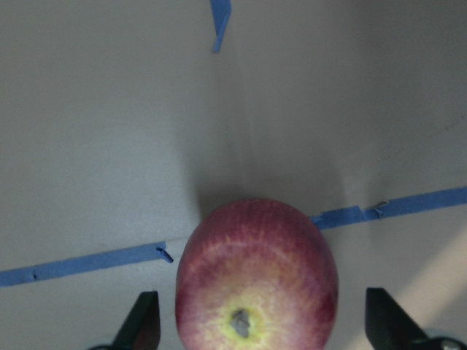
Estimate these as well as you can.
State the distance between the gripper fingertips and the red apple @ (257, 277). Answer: Roughly 3.8cm.
